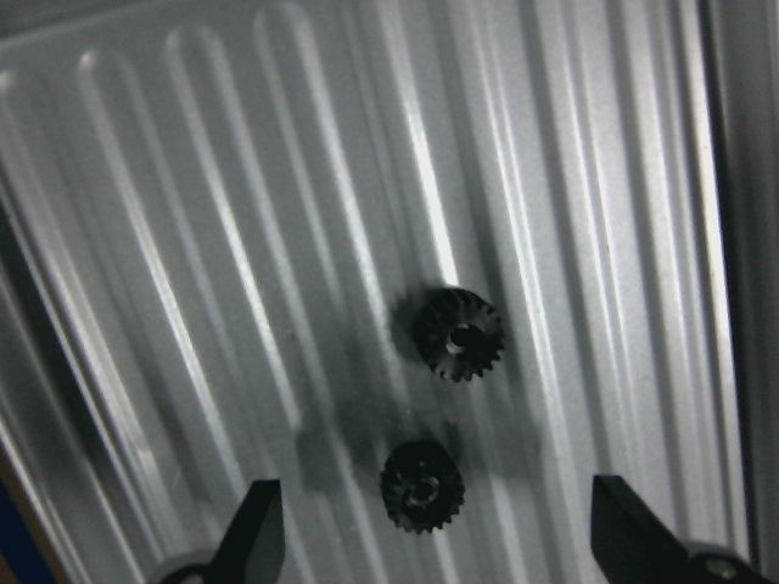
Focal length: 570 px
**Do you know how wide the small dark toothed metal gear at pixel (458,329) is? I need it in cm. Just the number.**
2.3

